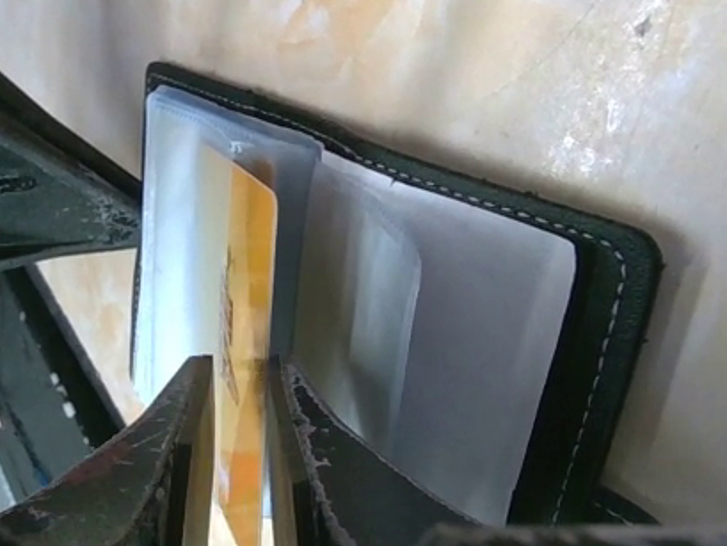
1. the camera and the spot at pixel (438, 484) less than 0.3 m apart? True or false?
True.
2. Guess how far the spot at pixel (18, 200) is from the lens. Use m. Leave out the unit.
0.206
3. Please report the distance between the lens and the spot at pixel (528, 34). Use m. Leave out the unit.
0.123
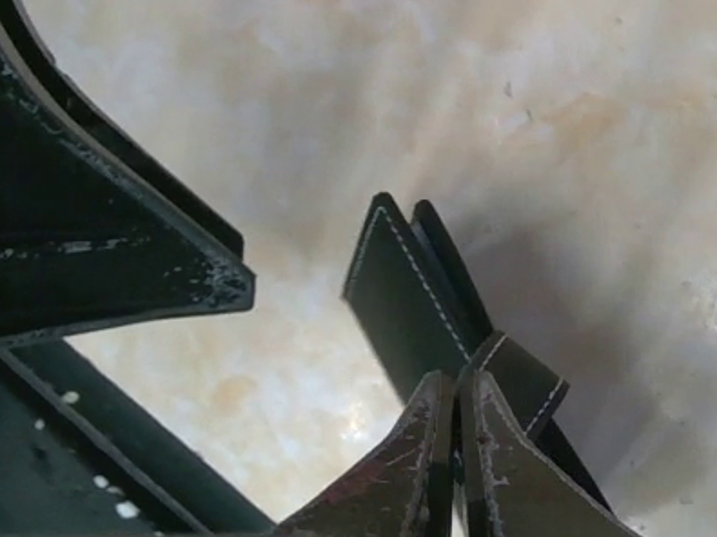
4. the camera and the spot at pixel (456, 26) less than 0.4 m apart? True or false?
True.
5. Guess how far the spot at pixel (249, 358) is from the lens. Use m. Leave out the unit.
0.307
6. Please report the distance between the lens and the spot at pixel (86, 360). Use m. Leave out the unit.
0.359
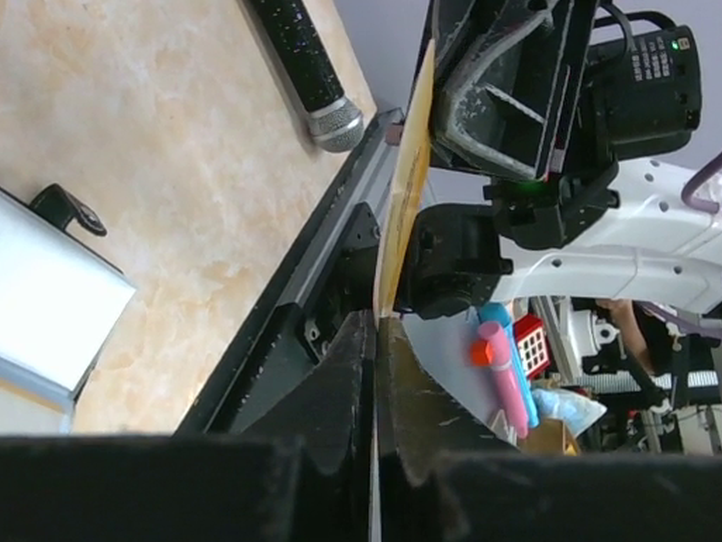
7. the camera and the spot at pixel (584, 256) less than 0.24 m apart? True or false?
False.
8. Guess how far the spot at pixel (718, 30) is from the lens. Use m. Leave out the unit.
0.632
9. Please report the distance between the lens and the spot at pixel (75, 266). Use m. Leave out the unit.
0.288
